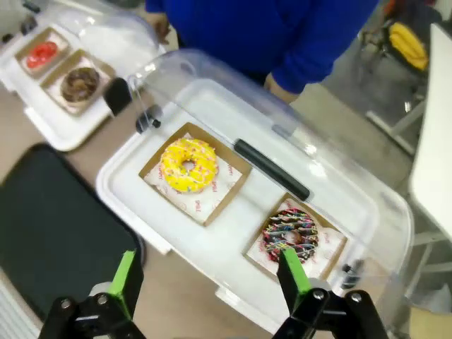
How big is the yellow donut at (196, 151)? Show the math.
Real size: about 9.1 cm
Opposite edges: (161, 165), (217, 165)
Size in pixels = 217 - 161 = 56 px
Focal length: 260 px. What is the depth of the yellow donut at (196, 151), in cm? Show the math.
Depth = focal length * real size / size in pixels = 260 * 9.1 / 56 = 42.2 cm
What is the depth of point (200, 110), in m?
0.274
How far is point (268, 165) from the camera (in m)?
0.244
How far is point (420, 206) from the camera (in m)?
0.474
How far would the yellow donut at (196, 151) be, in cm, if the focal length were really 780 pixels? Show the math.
Depth = focal length * real size / size in pixels = 780 * 9.1 / 56 = 126.8 cm
